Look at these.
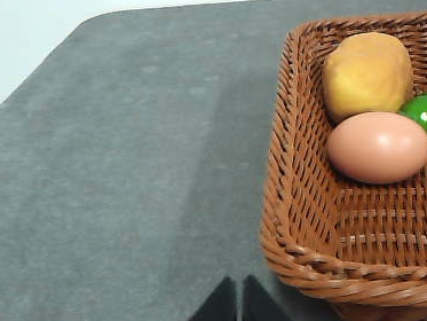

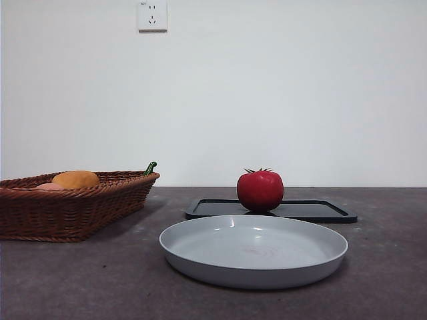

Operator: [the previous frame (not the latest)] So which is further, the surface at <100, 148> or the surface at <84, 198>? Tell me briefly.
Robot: It would be the surface at <100, 148>.
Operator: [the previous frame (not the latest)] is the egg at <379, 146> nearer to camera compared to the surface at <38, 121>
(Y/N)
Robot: Y
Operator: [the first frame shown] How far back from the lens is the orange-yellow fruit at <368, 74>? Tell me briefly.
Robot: Around 0.335 m.
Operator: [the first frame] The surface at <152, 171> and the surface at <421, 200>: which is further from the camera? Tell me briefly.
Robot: My answer is the surface at <152, 171>.
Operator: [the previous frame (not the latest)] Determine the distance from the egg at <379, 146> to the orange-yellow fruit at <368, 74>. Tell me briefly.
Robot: My estimate is 0.064 m.
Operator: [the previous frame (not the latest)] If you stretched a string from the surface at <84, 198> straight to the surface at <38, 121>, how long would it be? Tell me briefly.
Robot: Looks like 0.145 m.
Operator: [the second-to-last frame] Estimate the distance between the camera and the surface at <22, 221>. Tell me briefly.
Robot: About 0.350 m.
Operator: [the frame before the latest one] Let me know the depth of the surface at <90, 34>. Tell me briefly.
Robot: The surface at <90, 34> sits about 0.688 m away.
